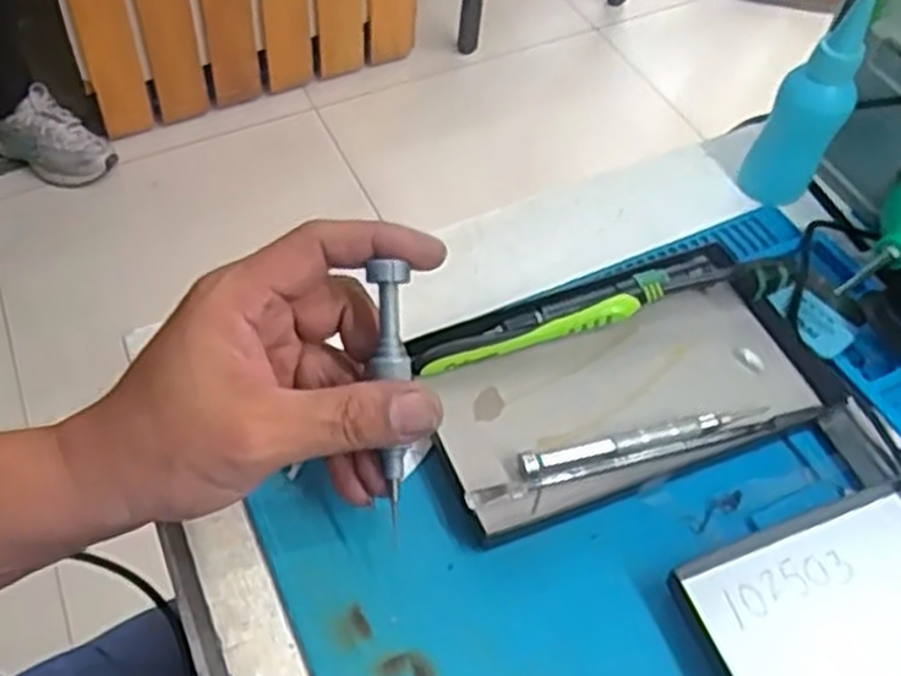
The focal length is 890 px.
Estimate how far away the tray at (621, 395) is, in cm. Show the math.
Opposite edges: (444, 460), (774, 328)
Real span ~ 15.8 cm
Span in the image = sqrt((774 - 444)**2 + (460 - 328)**2) = 355 px
Distance from the camera = focal length * real span / span in the image = 890 * 15.8 / 355 = 39.6 cm
